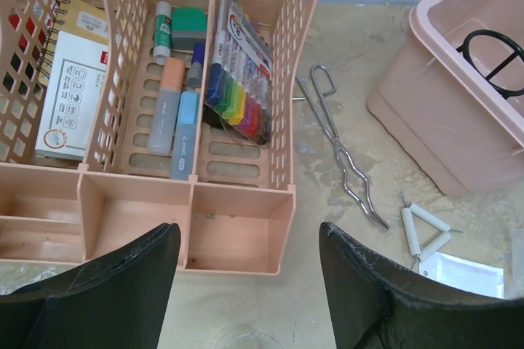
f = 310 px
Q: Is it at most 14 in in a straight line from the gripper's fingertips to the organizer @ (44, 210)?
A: Yes.
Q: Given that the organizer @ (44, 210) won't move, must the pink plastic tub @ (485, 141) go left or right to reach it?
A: Left.
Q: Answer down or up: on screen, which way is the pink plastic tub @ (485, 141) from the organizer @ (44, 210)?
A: Up.
